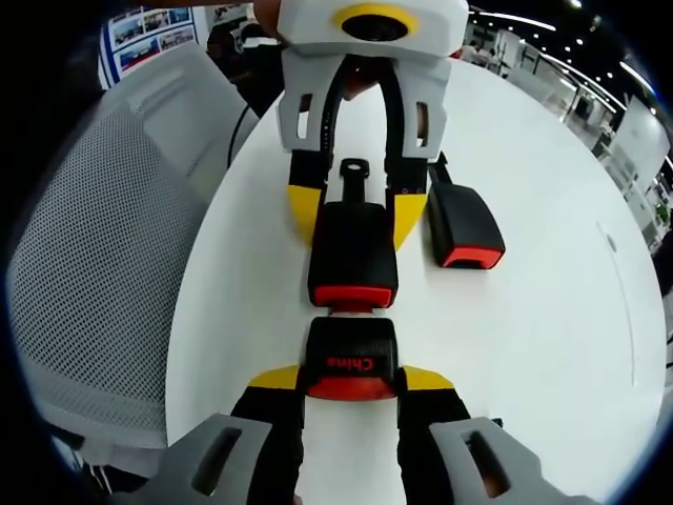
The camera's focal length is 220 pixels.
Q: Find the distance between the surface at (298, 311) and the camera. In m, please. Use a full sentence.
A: The camera sees the surface at (298, 311) at a depth of 0.150 metres.
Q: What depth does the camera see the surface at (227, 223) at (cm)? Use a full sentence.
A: Measured from the camera, the surface at (227, 223) is 18.8 centimetres away.
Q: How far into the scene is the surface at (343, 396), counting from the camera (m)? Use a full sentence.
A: The surface at (343, 396) is at a depth of 0.096 metres.
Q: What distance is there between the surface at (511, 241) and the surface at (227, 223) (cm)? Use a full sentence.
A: As the crow flies, the surface at (511, 241) to the surface at (227, 223) is 27.7 centimetres.
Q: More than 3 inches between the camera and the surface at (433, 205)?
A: yes
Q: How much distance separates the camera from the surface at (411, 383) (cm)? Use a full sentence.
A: The depth of the surface at (411, 383) is 8.4 centimetres.
